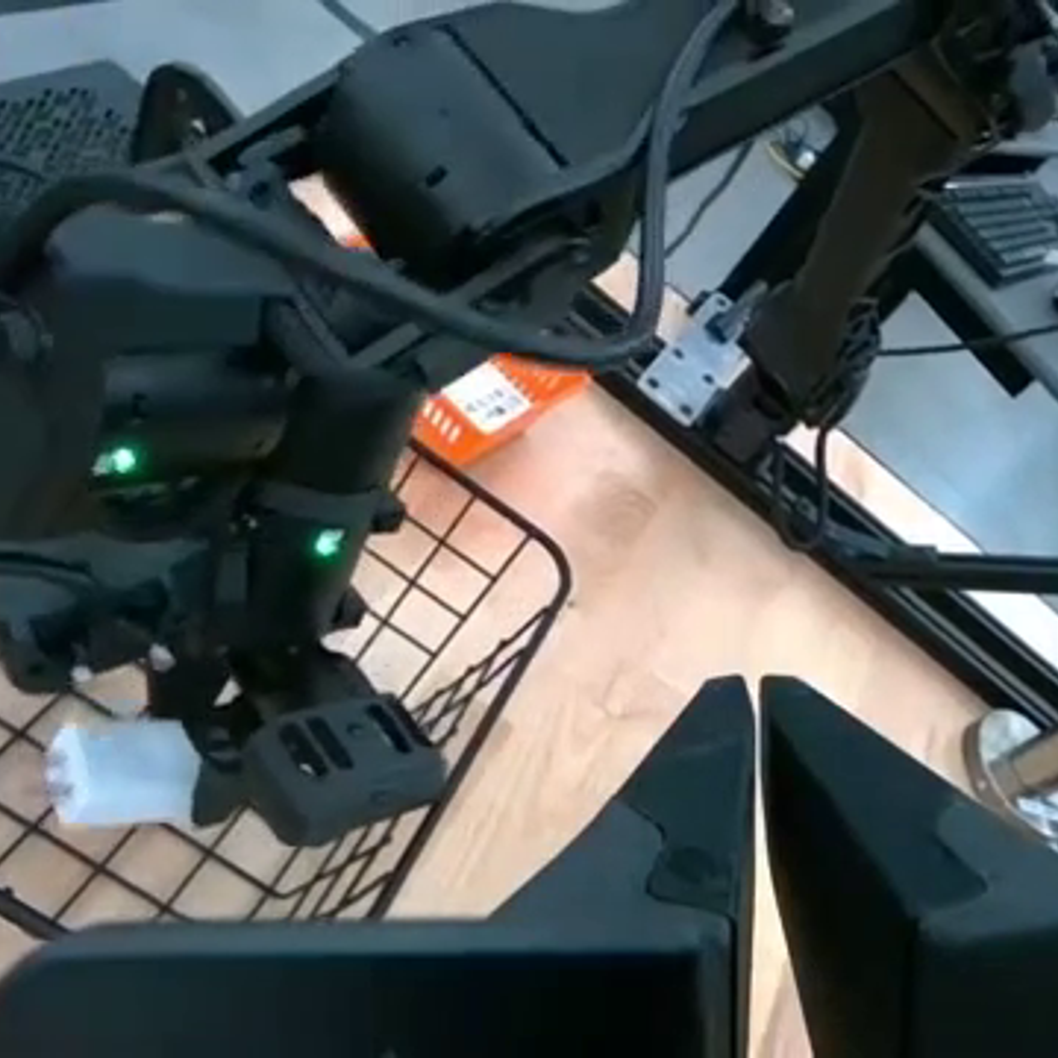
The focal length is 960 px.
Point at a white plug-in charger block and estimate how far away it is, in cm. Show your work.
Position in the image: (119, 762)
Endpoints: (123, 721), (123, 824)
Size in pixels = 824 - 721 = 103 px
True size ≈ 3.3 cm
Depth = focal length × true size / size in pixels = 960 × 3.3 / 103 = 30.8 cm
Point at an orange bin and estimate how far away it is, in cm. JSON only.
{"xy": [471, 415], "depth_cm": 53.1}
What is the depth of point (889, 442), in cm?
271.2
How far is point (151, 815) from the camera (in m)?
0.317
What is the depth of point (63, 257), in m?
0.182
